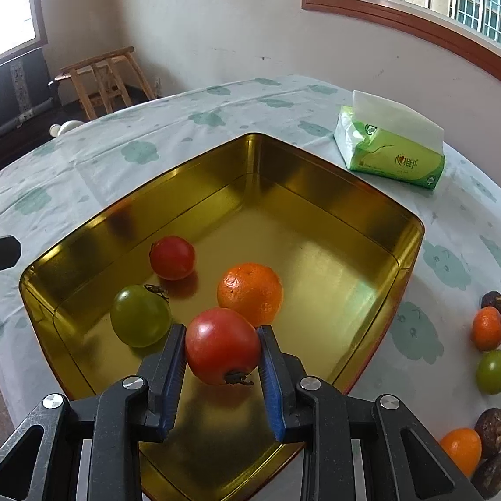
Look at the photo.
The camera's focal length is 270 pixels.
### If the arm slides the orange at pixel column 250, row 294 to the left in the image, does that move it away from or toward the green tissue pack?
away from

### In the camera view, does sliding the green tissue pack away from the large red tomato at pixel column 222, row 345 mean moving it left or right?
right

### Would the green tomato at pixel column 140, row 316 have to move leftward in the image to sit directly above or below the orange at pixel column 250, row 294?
no

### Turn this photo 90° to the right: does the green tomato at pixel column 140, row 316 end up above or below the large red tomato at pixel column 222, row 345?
above

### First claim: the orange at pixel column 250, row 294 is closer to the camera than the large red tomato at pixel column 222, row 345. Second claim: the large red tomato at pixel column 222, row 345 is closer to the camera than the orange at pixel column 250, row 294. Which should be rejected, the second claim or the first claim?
the first claim

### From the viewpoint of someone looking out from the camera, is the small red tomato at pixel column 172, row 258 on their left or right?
left

